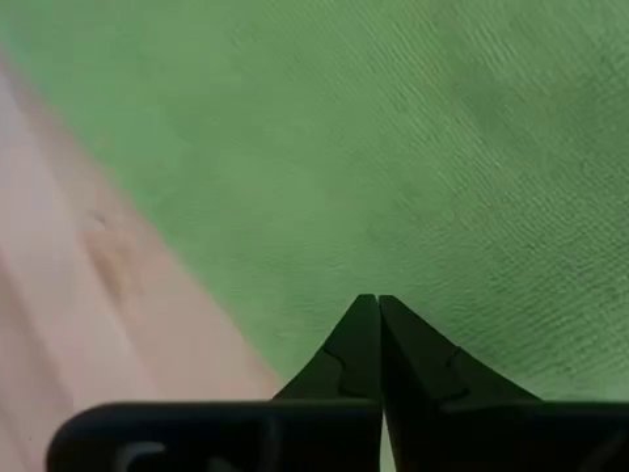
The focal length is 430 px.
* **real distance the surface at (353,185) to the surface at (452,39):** 5 cm.
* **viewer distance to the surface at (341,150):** 13 cm.
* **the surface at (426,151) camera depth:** 13 cm.
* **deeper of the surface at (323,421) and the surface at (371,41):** The surface at (371,41).
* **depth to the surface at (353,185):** 14 cm.
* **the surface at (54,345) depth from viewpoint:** 19 cm.
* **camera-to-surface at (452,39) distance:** 12 cm.
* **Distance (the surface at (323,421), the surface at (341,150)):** 11 cm.
